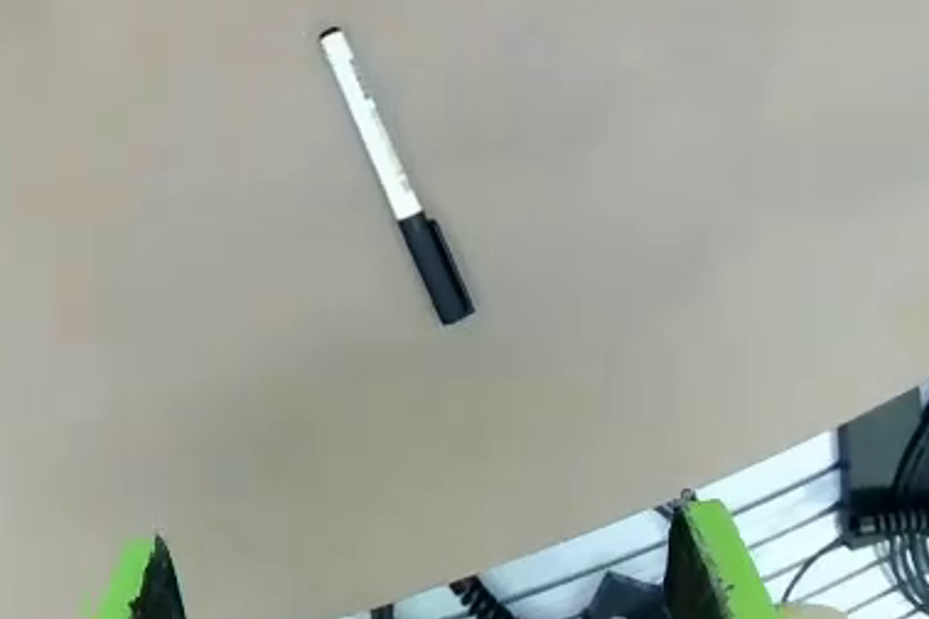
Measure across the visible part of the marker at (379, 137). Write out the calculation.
Real span ≈ 13.6 cm
Edges: (332, 30), (458, 318)
Span in pixels = sqrt((458 - 332)^2 + (318 - 30)^2) = 314 px
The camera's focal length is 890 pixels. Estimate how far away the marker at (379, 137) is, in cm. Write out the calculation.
Depth = focal length * real span / span in pixels = 890 * 13.6 / 314 = 38.5 cm
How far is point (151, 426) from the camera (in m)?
0.411
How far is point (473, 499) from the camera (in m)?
0.402
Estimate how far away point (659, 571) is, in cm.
54.5
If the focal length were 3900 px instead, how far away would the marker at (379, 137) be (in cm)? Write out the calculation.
Depth = focal length * real span / span in pixels = 3900 * 13.6 / 314 = 168.9 cm
